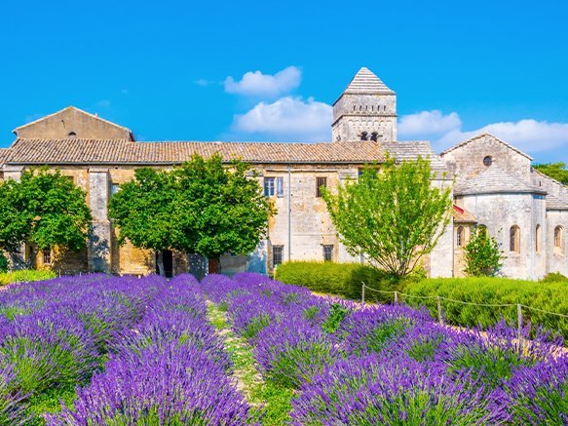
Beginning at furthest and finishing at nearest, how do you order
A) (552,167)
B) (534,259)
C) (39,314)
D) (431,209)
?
(552,167) > (534,259) > (431,209) > (39,314)

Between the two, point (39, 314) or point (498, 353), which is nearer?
point (498, 353)

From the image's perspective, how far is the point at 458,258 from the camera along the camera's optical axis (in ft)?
90.3

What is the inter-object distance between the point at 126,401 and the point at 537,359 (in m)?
3.77

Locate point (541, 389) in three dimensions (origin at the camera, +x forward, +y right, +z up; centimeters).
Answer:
(389, 191, -133)

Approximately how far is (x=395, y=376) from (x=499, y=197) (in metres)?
26.9

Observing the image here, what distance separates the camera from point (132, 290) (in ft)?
38.4

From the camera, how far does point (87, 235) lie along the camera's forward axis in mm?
24901

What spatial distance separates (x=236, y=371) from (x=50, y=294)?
16.1 ft

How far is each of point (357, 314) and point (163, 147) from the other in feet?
77.2

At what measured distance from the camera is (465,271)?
27.4 metres

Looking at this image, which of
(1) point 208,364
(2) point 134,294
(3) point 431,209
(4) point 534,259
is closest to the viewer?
(1) point 208,364

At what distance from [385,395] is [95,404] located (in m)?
1.86

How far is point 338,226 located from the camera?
52.8ft

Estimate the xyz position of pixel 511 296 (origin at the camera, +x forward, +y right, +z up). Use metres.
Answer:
(10.41, 4.50, -1.70)

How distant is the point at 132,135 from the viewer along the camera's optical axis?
33.9 m

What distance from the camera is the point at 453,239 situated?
89.9ft

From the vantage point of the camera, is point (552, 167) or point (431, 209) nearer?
point (431, 209)

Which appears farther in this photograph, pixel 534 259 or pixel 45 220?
pixel 534 259

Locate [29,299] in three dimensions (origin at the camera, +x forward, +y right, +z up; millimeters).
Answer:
(8117, -4478, -1527)

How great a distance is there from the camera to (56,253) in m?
25.1

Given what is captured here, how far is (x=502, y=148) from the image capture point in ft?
112

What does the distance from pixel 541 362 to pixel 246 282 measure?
1361cm
